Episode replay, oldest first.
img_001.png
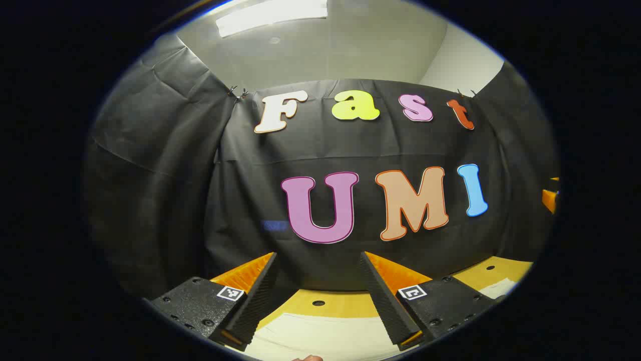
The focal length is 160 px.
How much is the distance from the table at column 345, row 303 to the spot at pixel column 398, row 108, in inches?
Straight line: 41.4 in.
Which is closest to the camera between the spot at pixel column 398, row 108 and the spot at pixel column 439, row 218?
It looks like the spot at pixel column 439, row 218 is nearer.
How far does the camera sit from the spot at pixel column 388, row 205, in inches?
About 22.8 in.
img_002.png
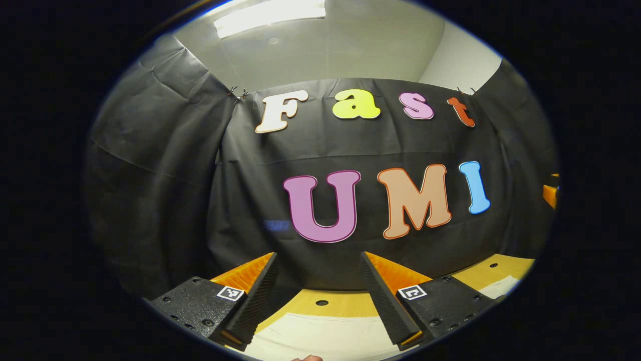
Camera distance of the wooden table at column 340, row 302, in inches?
Roughly 20.0 in.
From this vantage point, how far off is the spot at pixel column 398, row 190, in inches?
Close to 22.9 in.
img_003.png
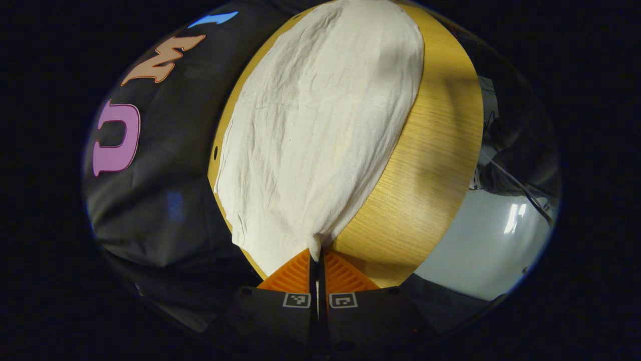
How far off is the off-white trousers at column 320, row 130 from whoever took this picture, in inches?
Estimated at 5.0 in.
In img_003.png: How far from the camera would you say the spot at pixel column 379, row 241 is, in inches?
Approximately 3.9 in.
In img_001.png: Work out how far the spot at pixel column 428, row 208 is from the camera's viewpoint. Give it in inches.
Somewhere near 21.9 in.
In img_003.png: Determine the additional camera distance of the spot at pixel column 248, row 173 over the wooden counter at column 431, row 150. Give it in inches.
Roughly 4.7 in.
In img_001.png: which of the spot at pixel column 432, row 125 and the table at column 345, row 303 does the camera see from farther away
That's the spot at pixel column 432, row 125.
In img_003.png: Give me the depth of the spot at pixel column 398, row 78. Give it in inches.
Roughly 2.9 in from the viewpoint.
